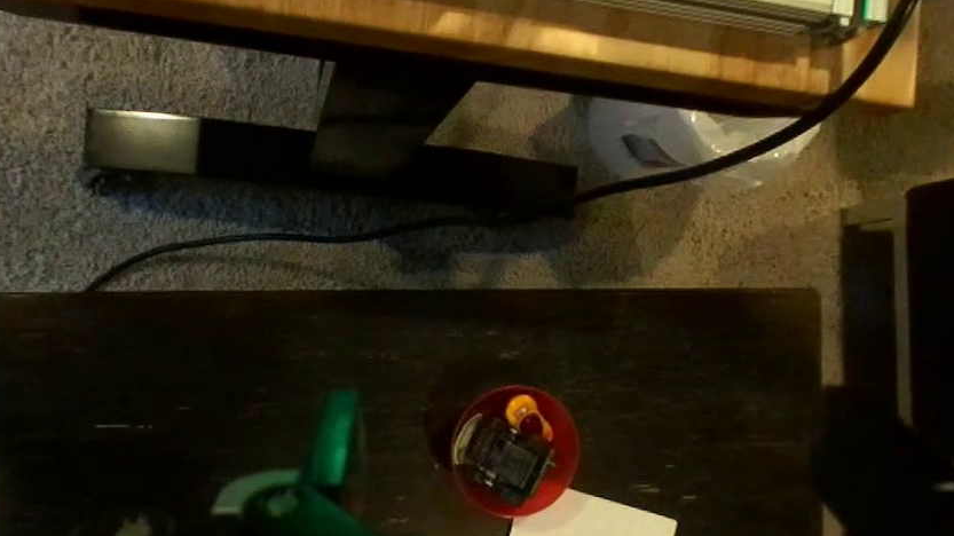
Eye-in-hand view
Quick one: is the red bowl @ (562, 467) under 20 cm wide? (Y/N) Y
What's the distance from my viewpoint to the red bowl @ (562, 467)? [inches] 31.0 in
